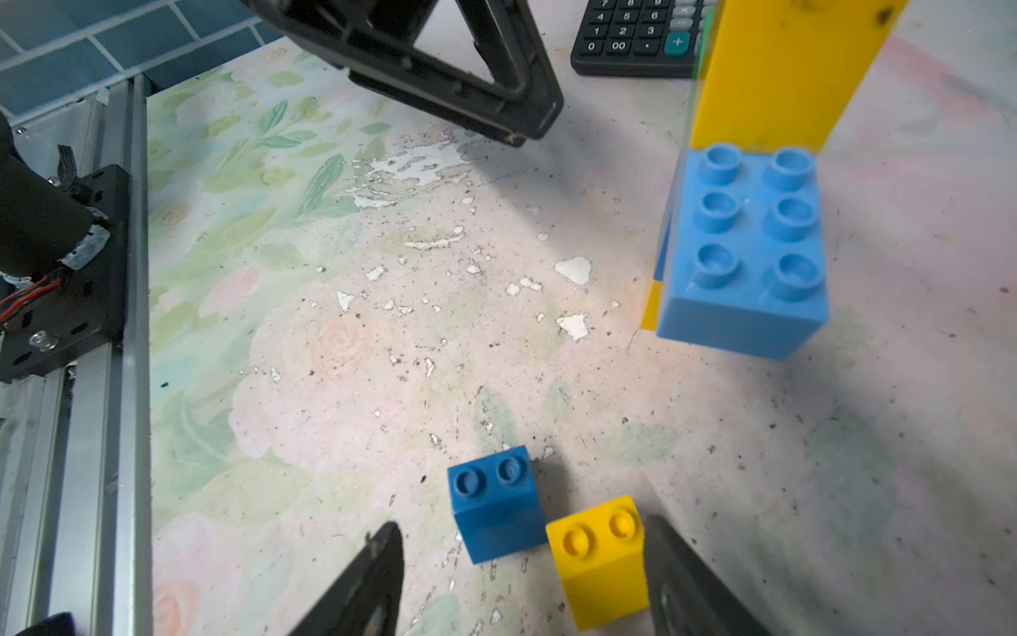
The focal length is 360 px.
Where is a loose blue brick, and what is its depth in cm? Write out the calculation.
Pixel: (496, 504)
Edges: (482, 457), (511, 554)
Size in pixels = sqrt((511 - 482)^2 + (554 - 457)^2) = 101 px
Actual size: about 3.7 cm
Depth = focal length * actual size / size in pixels = 360 * 3.7 / 101 = 13.2 cm
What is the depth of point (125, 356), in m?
0.23
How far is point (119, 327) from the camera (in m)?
0.24
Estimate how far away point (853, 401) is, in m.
0.16
